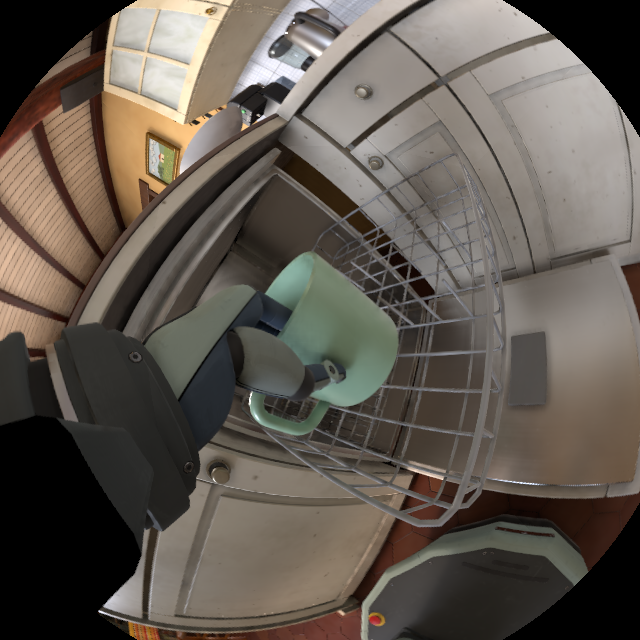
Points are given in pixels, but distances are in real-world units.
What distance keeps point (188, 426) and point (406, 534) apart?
83.7cm

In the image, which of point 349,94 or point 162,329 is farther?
point 349,94

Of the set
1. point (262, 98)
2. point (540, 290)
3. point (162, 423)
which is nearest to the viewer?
point (162, 423)

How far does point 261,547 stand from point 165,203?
1.932ft

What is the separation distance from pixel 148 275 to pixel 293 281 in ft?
0.829

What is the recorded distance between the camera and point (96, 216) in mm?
1588

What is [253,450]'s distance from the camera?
32.2 cm

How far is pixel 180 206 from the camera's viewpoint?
0.766 ft

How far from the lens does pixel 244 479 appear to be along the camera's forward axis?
266 millimetres

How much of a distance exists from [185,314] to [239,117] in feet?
2.141

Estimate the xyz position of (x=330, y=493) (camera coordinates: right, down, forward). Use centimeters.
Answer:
(2.1, 34.4, 34.6)

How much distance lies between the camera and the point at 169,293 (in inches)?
12.77

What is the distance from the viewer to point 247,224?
707 mm

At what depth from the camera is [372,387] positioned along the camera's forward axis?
171 mm

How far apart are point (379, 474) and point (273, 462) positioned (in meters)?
0.297

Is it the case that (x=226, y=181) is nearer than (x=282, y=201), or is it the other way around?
(x=226, y=181)

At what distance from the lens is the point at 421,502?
19.18 inches

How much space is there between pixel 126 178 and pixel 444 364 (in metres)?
3.073

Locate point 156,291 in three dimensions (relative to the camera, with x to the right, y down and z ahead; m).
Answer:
(-0.247, -0.043, 0.271)

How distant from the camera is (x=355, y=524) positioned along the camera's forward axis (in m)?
0.371

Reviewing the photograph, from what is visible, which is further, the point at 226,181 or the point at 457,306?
the point at 457,306

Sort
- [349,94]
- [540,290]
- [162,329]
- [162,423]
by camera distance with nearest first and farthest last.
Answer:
1. [162,423]
2. [162,329]
3. [349,94]
4. [540,290]

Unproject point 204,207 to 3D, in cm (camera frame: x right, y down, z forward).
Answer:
(-22.1, -21.5, 34.8)
